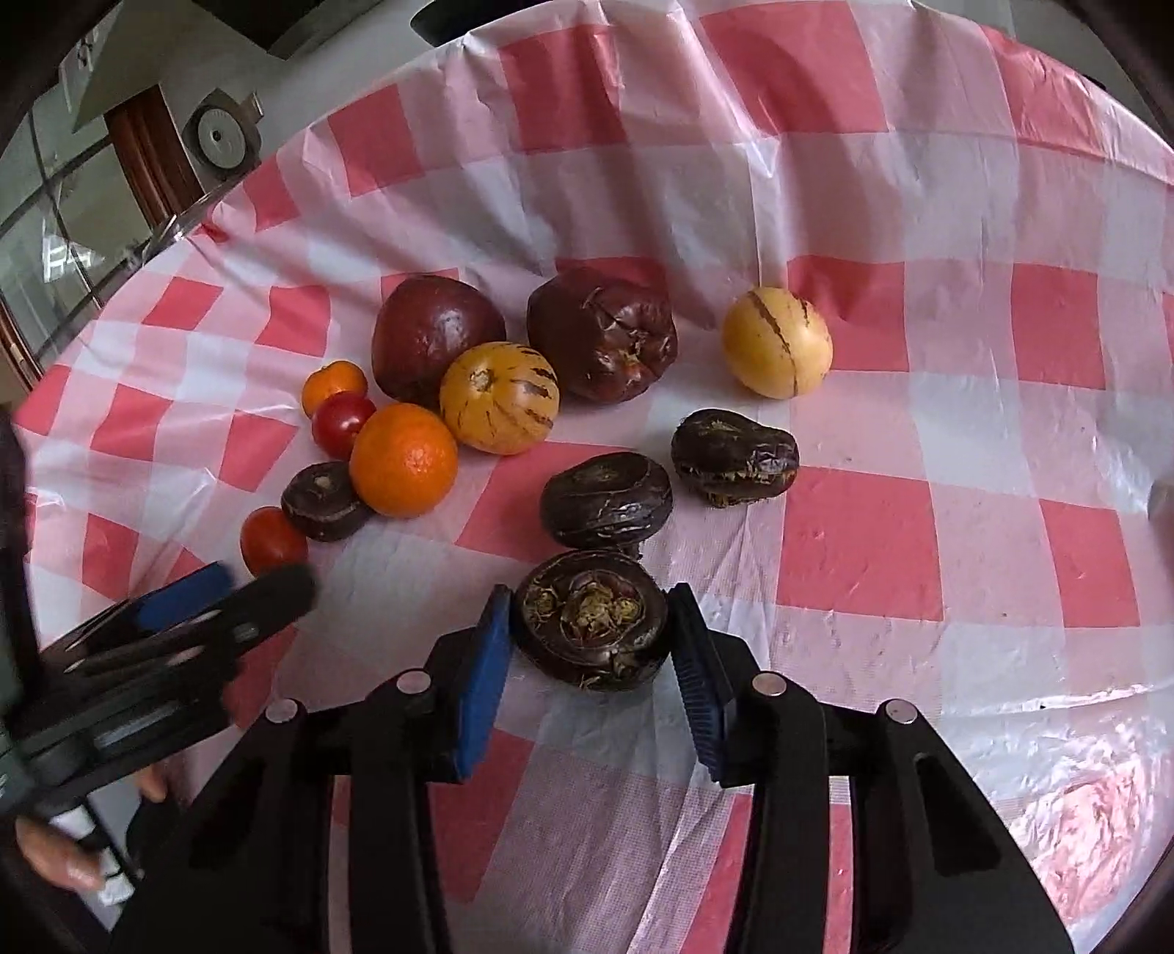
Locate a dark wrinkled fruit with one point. 592,620
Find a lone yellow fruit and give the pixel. 777,340
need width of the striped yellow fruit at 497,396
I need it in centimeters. approximately 4.5 cm
